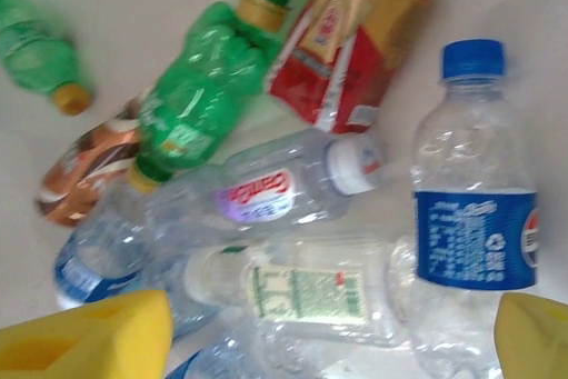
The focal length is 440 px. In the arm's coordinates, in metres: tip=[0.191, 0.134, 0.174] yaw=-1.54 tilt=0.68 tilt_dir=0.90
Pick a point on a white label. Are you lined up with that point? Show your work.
White label: at (261, 198)
Where the gripper would land if it went straight down: (467, 226)
Gap right in the image ~ -0.114 m
Gap up in the image ~ 0.003 m
Image right, in the arm's axes = (cos(yaw), sin(yaw)) = (cos(-1.54), sin(-1.54)) = (0.031, -1.000)
Image up, in the arm's axes = (-sin(yaw), cos(yaw)) = (1.000, 0.031)
Move = gap right * image right + gap up * image up = -0.114 * (0.031, -1.000) + 0.003 * (1.000, 0.031) = (-0.001, 0.114) m
Goal = tip + move = (0.191, 0.134) + (-0.001, 0.114) = (0.190, 0.248) m
Distance to move = sqrt((-0.001)**2 + 0.114**2) = 0.114 m
Lined up (within 0.02 m)? 0.114 >= 0.02, so no
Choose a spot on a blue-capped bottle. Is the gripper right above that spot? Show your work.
Blue-capped bottle: at (471, 173)
Where the gripper would land if it went straight down: (467, 226)
Gap right in the image ~ 0.001 m
Gap up in the image ~ 0.022 m
Image right, in the arm's axes = (cos(yaw), sin(yaw)) = (cos(-1.54), sin(-1.54)) = (0.031, -1.000)
Image up, in the arm's axes = (-sin(yaw), cos(yaw)) = (1.000, 0.031)
Move = gap right * image right + gap up * image up = 0.001 * (0.031, -1.000) + 0.022 * (1.000, 0.031) = (0.022, 0.000) m
Goal = tip + move = (0.191, 0.134) + (0.022, 0.000) = (0.213, 0.134) m
Distance to move = sqrt(0.022**2 + 0.000**2) = 0.022 m
Lined up (within 0.02 m)? 0.022 >= 0.02, so no
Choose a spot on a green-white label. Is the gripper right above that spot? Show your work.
Green-white label: at (287, 295)
Where the gripper would land if it went straight down: (467, 226)
Gap right in the image ~ -0.095 m
Gap up in the image ~ -0.048 m
Image right, in the arm's axes = (cos(yaw), sin(yaw)) = (cos(-1.54), sin(-1.54)) = (0.031, -1.000)
Image up, in the arm's axes = (-sin(yaw), cos(yaw)) = (1.000, 0.031)
Move = gap right * image right + gap up * image up = -0.095 * (0.031, -1.000) + (-0.048) * (1.000, 0.031) = (-0.051, 0.094) m
Goal = tip + move = (0.191, 0.134) + (-0.051, 0.094) = (0.140, 0.228) m
Distance to move = sqrt((-0.051)**2 + 0.094**2) = 0.107 m
Lined up (within 0.02 m)? 0.107 >= 0.02, so no
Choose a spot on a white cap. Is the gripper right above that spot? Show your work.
White cap: at (356, 161)
Where the gripper would land if it went straight down: (467, 226)
Gap right in the image ~ -0.062 m
Gap up in the image ~ 0.025 m
Image right, in the arm's axes = (cos(yaw), sin(yaw)) = (cos(-1.54), sin(-1.54)) = (0.031, -1.000)
Image up, in the arm's axes = (-sin(yaw), cos(yaw)) = (1.000, 0.031)
Move = gap right * image right + gap up * image up = -0.062 * (0.031, -1.000) + 0.025 * (1.000, 0.031) = (0.023, 0.063) m
Goal = tip + move = (0.191, 0.134) + (0.023, 0.063) = (0.214, 0.197) m
Distance to move = sqrt(0.023**2 + 0.063**2) = 0.067 m
Lined up (within 0.02 m)? 0.067 >= 0.02, so no
